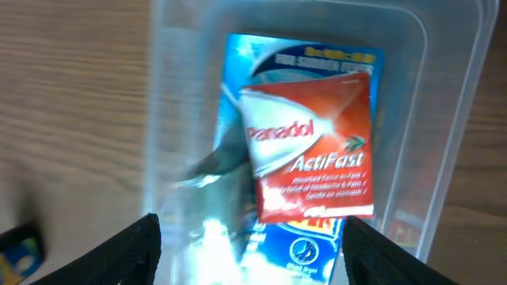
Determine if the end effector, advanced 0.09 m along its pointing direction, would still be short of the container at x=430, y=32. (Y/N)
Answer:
Y
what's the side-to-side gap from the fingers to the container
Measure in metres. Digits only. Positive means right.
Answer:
0.127
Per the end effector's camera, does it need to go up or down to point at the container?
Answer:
up
